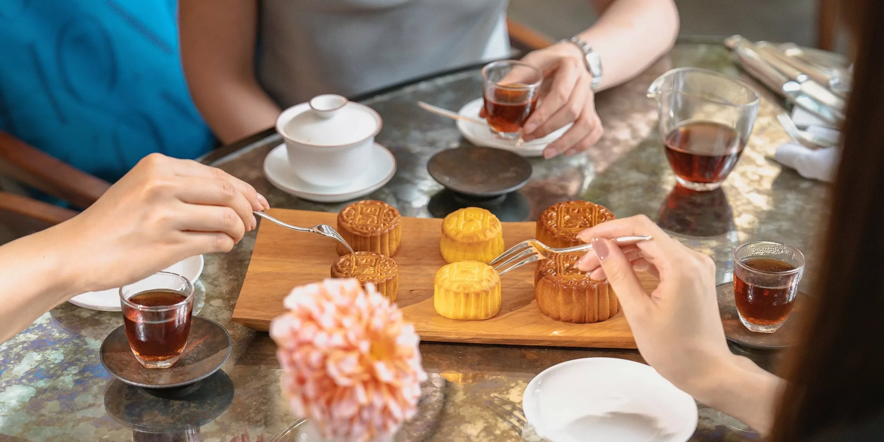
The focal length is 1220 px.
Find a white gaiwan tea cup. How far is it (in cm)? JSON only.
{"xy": [329, 139], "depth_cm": 105.8}
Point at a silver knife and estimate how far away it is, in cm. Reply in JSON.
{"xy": [780, 80], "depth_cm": 125.3}
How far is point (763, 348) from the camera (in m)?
0.903
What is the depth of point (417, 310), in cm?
93.9
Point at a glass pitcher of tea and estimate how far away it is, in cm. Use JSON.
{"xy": [704, 123], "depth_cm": 111.5}
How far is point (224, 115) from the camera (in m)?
1.281
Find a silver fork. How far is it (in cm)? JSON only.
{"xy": [545, 251], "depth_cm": 97.5}
